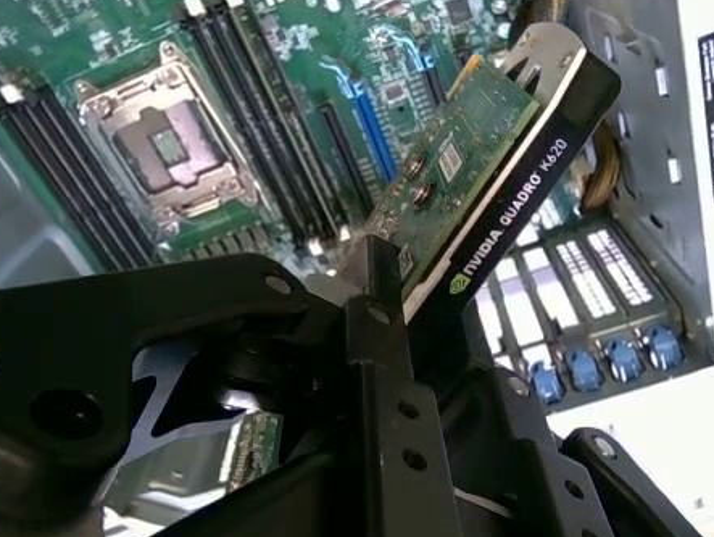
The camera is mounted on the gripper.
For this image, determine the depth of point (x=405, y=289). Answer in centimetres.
13.8 cm
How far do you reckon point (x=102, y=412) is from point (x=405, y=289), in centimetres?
7.7 cm
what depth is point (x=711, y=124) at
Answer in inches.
9.0 in
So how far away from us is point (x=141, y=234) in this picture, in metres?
0.413 m
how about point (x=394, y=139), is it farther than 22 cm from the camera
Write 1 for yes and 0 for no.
1
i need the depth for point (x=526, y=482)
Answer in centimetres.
9.0 cm
